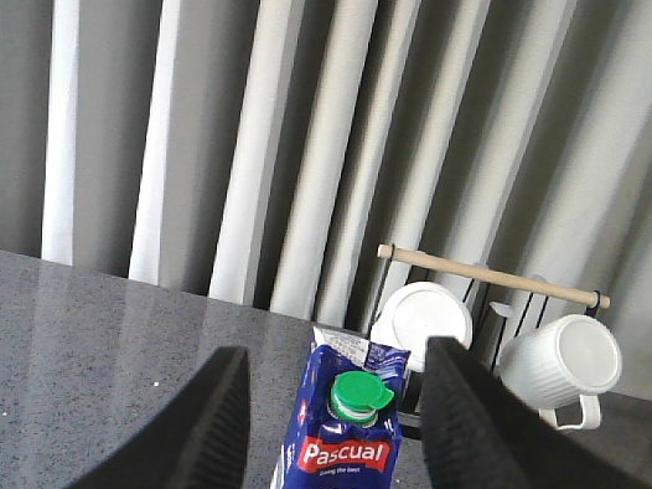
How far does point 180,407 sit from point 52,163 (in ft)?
2.44

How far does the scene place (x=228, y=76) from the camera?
73.4 cm

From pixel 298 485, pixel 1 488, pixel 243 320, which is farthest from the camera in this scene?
pixel 243 320

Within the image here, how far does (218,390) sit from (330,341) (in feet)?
0.94

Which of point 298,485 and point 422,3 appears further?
point 422,3

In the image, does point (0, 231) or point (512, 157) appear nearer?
point (512, 157)

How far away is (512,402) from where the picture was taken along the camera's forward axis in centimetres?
9.0

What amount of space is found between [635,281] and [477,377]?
30.51 inches

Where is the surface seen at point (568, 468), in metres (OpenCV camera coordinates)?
(0.029, 0.027, 0.073)

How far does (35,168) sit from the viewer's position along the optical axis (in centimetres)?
81.4

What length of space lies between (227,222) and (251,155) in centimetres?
9.7

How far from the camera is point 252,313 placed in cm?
79.7

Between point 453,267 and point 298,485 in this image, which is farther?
point 453,267

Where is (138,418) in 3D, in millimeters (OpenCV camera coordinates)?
(-174, 161, 579)

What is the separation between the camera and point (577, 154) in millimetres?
706

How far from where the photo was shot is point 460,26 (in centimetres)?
65.3

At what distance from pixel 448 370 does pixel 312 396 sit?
0.866 ft

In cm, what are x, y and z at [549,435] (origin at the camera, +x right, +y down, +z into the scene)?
(3.0, 2.5, 8.1)

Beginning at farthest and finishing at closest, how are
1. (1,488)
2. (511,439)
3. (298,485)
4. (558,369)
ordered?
1. (558,369)
2. (1,488)
3. (298,485)
4. (511,439)

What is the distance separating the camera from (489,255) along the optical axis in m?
0.78

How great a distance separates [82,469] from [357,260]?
400 mm

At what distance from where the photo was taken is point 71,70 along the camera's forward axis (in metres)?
0.69

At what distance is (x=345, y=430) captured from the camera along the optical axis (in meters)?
0.34
